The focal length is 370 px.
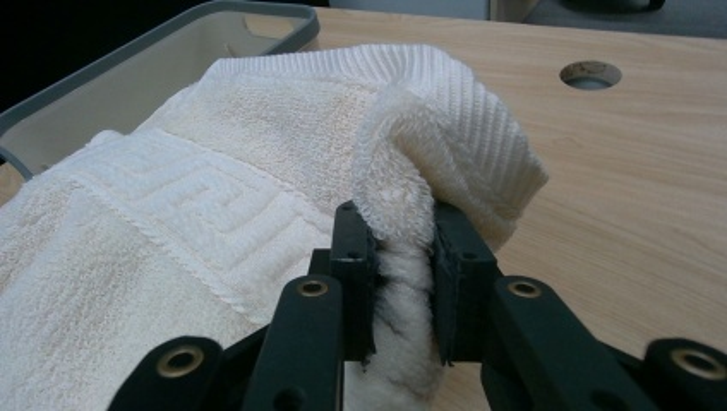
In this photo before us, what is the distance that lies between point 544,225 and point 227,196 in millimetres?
205

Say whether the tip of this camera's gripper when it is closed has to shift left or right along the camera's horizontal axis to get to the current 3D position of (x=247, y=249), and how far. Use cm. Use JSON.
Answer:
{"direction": "left", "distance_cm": 3.8}

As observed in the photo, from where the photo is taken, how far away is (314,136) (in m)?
0.114

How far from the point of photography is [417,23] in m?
0.481

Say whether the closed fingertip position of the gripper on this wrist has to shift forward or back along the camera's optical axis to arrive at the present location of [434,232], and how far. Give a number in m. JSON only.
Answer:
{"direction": "back", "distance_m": 0.025}

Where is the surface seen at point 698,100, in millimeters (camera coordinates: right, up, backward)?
(260, 81, -287)

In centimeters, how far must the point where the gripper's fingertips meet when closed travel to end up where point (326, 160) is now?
2.8

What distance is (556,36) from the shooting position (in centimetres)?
39.1

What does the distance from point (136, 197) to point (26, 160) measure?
0.309 m

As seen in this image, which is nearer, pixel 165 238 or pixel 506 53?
pixel 165 238

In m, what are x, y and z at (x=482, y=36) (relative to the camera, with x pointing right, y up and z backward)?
(0.136, 0.191, -0.421)

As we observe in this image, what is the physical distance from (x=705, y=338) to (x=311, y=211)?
0.677 ft

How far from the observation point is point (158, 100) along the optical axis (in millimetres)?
418

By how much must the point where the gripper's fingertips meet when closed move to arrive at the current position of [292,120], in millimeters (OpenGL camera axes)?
(-32, 35, -12)

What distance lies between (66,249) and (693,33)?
1791mm

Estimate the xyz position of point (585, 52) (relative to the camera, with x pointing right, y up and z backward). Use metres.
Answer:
(0.217, 0.149, -0.361)

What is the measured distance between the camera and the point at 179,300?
9.0 centimetres

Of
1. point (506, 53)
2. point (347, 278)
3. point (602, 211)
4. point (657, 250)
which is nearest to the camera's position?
point (347, 278)

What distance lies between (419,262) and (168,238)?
6.4 centimetres

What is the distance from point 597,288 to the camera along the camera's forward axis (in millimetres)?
206

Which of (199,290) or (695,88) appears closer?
(199,290)

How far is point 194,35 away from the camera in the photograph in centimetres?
42.6

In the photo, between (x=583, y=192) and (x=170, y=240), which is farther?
(x=583, y=192)

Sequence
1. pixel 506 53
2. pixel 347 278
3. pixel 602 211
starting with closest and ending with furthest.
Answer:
pixel 347 278
pixel 602 211
pixel 506 53

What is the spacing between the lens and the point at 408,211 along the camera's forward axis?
87 millimetres

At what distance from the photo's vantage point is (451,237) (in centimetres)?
8.0

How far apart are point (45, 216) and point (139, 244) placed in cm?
5.1
